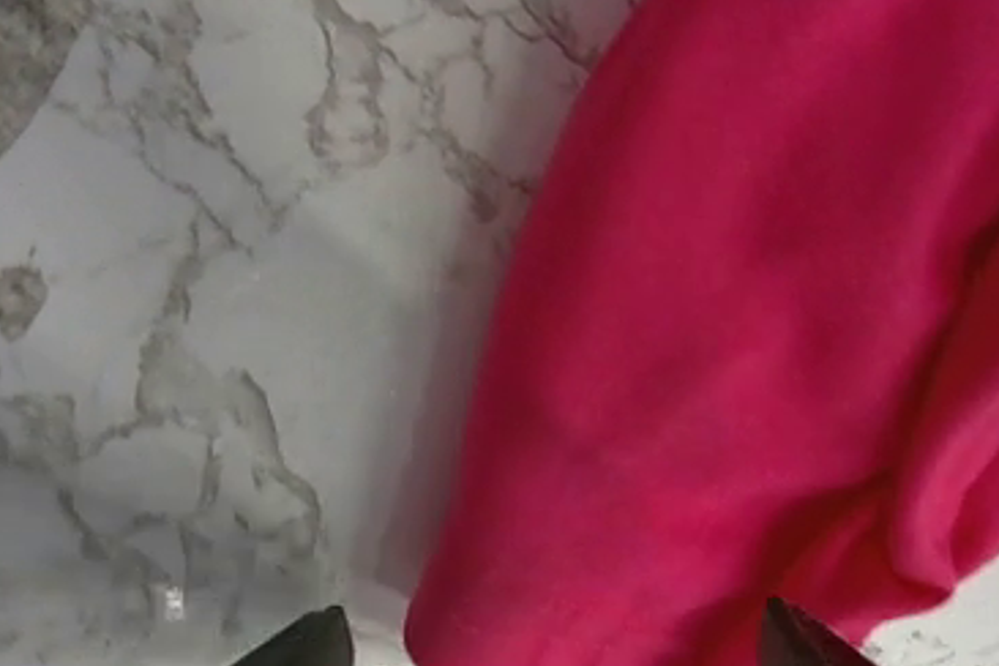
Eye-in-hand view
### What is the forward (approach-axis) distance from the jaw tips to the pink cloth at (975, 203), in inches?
0.9 inches.

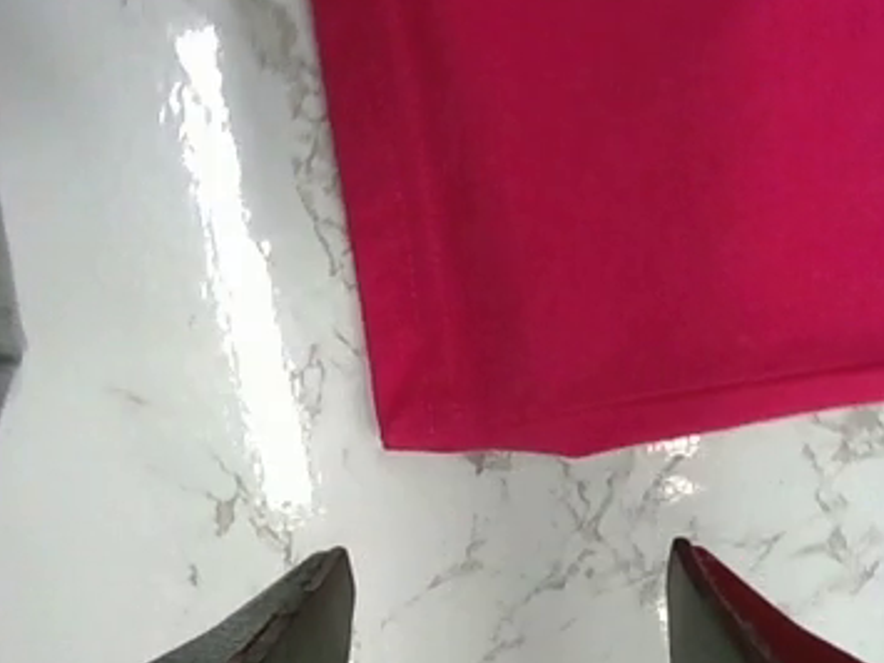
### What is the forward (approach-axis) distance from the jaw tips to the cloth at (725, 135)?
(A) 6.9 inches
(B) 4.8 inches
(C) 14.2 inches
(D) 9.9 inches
B

